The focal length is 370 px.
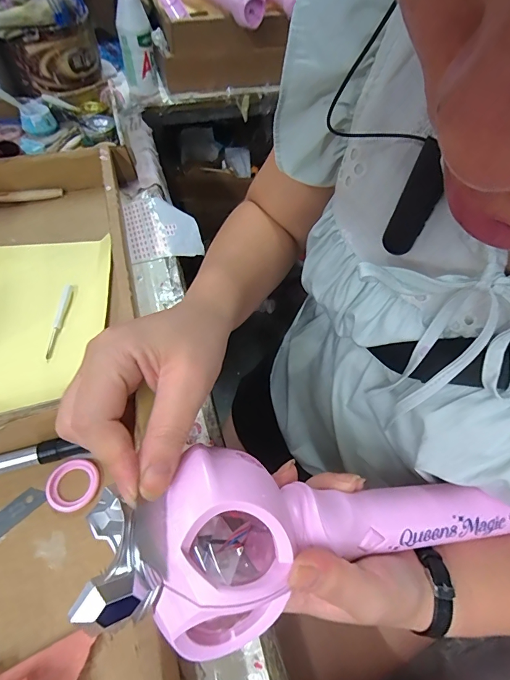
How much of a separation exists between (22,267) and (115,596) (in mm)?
367

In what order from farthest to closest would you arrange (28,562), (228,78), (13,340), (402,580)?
(228,78) > (13,340) > (28,562) > (402,580)

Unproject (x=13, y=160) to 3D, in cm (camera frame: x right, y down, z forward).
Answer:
(-28.5, -21.2, 43.3)

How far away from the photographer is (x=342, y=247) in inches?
10.14

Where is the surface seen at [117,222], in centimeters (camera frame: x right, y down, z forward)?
(-14.1, -12.1, 37.7)

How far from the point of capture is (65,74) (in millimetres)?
538

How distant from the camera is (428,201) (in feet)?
0.656

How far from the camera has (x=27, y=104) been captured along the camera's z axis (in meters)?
0.534

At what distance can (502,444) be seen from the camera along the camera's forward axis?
22.0 centimetres

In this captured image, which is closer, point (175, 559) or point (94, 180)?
point (175, 559)

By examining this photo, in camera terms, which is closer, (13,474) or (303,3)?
(303,3)

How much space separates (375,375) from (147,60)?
0.635 metres

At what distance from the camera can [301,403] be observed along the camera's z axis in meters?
0.416

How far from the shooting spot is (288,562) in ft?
0.614

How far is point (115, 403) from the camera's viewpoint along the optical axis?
0.562ft

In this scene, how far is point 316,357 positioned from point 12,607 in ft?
1.056

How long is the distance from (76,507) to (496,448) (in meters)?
0.286

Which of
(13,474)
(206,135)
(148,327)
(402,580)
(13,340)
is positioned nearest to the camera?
(148,327)

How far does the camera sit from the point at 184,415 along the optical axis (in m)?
0.184

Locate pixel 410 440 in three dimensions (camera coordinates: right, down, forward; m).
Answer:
(0.118, 0.076, 0.284)

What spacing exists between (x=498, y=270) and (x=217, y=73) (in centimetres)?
64.3

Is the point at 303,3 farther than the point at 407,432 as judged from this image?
No

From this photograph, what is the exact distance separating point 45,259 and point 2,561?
0.968 ft
